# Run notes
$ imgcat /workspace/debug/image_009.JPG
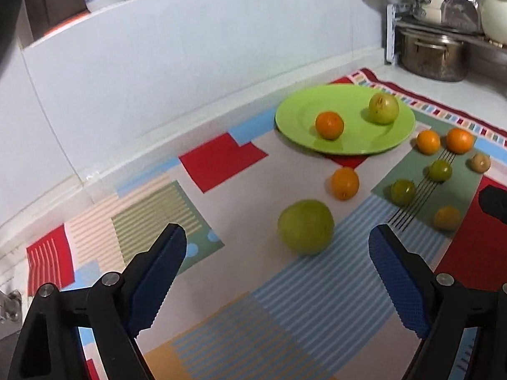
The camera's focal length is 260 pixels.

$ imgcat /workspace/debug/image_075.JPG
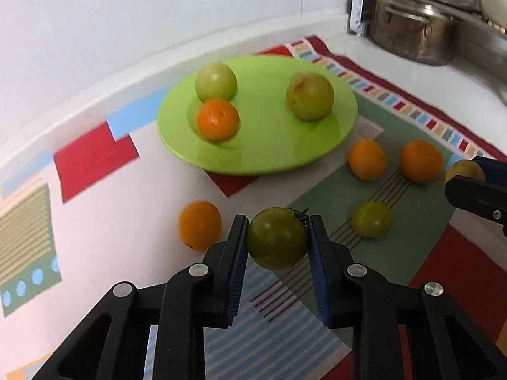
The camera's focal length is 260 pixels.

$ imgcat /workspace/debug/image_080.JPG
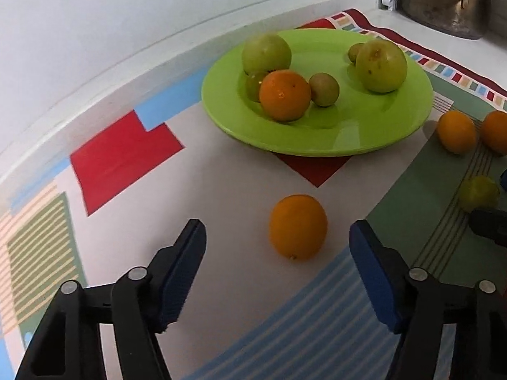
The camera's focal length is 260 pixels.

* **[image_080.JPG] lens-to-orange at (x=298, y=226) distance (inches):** 5
